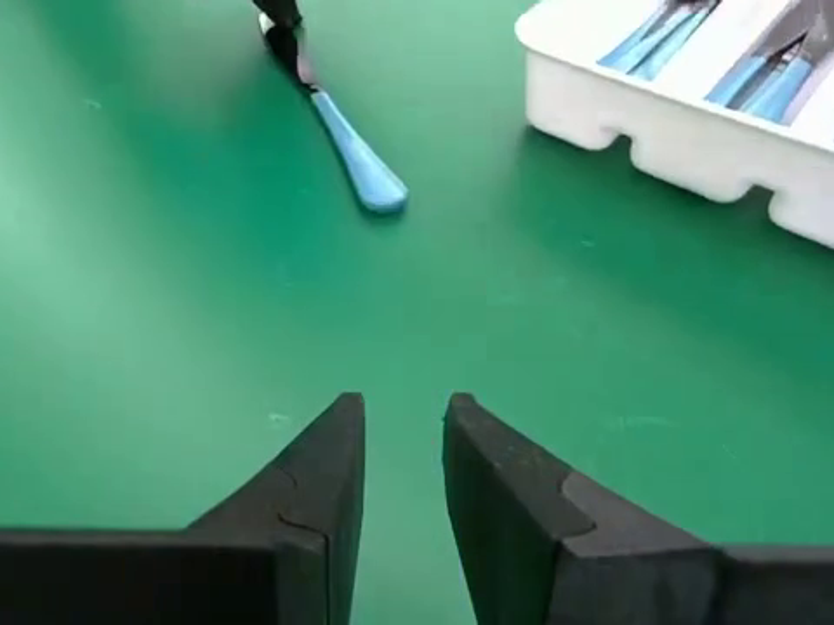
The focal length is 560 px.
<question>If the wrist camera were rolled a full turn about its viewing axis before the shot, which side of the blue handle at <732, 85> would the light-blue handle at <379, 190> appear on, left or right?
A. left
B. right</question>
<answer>A</answer>
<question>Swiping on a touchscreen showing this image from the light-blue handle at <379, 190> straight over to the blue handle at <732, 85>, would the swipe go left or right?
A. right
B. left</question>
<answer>A</answer>
